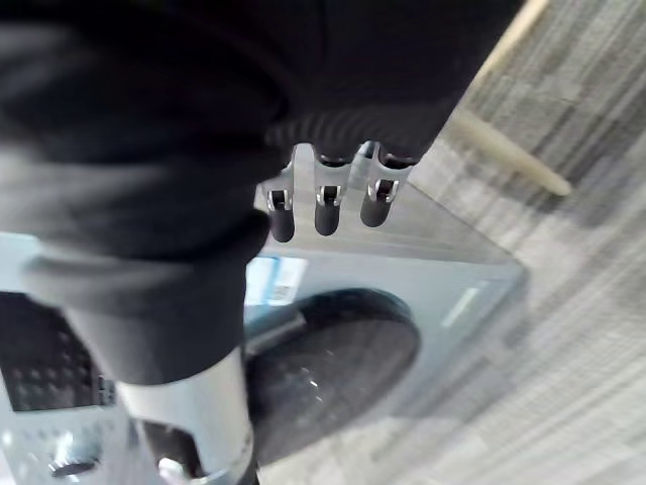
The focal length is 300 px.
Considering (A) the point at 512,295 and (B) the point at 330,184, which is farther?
(A) the point at 512,295

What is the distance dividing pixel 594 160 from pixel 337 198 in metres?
0.594

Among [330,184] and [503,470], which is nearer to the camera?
[330,184]

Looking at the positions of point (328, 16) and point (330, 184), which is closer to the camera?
point (328, 16)

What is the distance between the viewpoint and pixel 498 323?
2.131 ft

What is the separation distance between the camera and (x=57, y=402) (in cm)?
31.0

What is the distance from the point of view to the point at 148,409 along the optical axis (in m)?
0.074

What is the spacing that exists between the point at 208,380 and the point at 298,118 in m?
0.064

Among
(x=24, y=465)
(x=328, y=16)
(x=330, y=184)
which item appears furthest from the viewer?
(x=24, y=465)

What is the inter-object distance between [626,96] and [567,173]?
136 millimetres

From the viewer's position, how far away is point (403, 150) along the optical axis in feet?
0.312

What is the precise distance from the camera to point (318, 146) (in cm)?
8.1

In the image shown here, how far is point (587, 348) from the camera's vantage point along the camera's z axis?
52.5cm

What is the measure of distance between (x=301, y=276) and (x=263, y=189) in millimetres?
215

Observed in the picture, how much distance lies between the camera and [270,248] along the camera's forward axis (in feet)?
1.014

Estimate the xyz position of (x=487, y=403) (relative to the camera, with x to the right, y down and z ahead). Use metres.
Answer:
(0.382, 0.329, 0.673)

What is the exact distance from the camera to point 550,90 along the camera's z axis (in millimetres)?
562

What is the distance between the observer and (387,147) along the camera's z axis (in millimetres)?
93

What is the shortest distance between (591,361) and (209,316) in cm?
70.0

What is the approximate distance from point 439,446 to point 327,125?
929mm

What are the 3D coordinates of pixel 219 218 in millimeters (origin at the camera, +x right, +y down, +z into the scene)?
(-18, -7, 57)

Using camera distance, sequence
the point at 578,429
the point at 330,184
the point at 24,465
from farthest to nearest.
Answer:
1. the point at 578,429
2. the point at 24,465
3. the point at 330,184

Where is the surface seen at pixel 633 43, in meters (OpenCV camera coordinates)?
(0.509, -0.335, 0.462)
